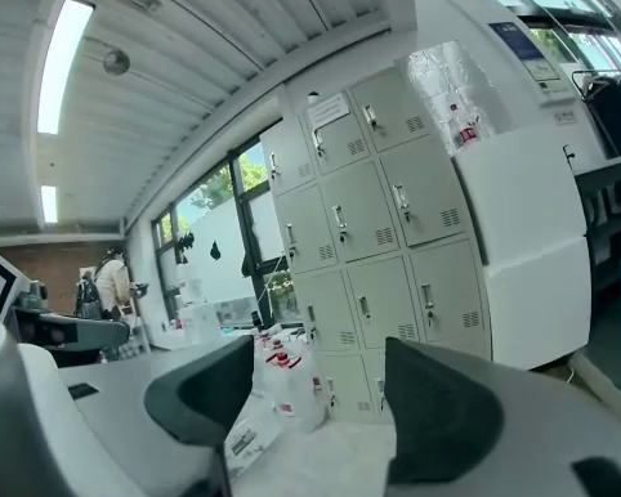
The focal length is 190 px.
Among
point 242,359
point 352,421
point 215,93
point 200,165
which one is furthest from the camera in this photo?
point 200,165

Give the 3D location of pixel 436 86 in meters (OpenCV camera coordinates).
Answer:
(0.618, -0.799, 0.684)

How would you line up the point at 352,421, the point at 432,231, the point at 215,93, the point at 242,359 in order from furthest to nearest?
the point at 215,93
the point at 352,421
the point at 432,231
the point at 242,359

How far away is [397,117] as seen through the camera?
754 mm

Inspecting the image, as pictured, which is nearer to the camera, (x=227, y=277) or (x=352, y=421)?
(x=352, y=421)

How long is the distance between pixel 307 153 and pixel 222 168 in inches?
74.72

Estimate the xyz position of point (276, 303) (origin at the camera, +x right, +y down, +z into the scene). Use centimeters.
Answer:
(-37.0, 59.5, 206.0)

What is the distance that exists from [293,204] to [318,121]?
18.69 inches

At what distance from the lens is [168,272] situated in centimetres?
316.1

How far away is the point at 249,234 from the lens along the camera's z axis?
83.40 inches

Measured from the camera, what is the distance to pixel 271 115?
181.6 cm

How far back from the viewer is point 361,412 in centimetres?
90.7

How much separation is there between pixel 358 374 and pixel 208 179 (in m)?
2.873

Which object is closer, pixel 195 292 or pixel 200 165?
pixel 195 292

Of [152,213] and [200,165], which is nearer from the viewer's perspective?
[200,165]

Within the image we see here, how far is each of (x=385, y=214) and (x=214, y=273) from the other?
240.7 cm

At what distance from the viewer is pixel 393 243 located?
0.810 meters

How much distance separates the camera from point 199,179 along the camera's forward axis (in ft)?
8.474

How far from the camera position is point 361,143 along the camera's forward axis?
841mm

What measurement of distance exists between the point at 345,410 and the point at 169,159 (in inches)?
135.58

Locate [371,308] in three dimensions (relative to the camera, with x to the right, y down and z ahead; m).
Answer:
(0.285, 0.282, 0.868)

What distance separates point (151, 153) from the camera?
2.088 meters

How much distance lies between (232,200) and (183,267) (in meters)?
0.975
